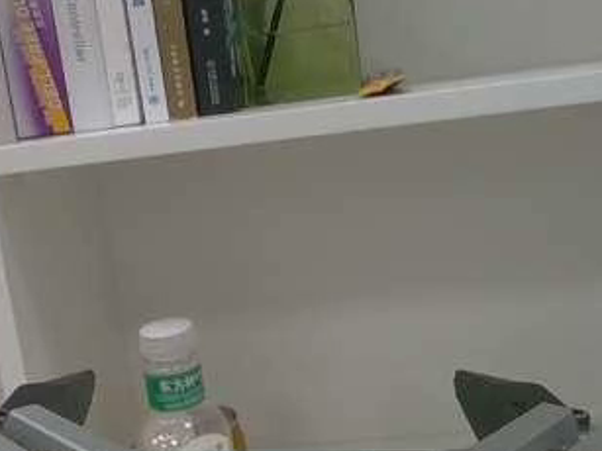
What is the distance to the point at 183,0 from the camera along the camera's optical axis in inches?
20.39

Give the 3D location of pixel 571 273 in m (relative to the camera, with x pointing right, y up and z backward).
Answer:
(0.249, -0.044, -0.739)

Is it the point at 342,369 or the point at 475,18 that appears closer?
the point at 475,18

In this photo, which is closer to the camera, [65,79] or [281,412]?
[65,79]

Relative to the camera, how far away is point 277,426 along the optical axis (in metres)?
0.778

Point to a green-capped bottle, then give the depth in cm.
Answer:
[171,385], 53.5 cm

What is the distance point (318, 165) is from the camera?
72.4 centimetres

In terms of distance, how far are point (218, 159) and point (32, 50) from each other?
231 millimetres

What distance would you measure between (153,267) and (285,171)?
0.523 ft

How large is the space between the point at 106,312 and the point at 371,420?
0.919 feet

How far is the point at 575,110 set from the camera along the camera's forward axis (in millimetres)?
707

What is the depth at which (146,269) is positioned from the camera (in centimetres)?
74.8

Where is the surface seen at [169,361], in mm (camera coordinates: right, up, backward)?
(-92, -95, -533)

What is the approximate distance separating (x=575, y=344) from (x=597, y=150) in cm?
18.4

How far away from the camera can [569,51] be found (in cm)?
70.0

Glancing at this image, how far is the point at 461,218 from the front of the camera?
2.397 feet

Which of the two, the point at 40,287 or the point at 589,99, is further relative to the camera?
the point at 40,287

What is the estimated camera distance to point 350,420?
0.774m
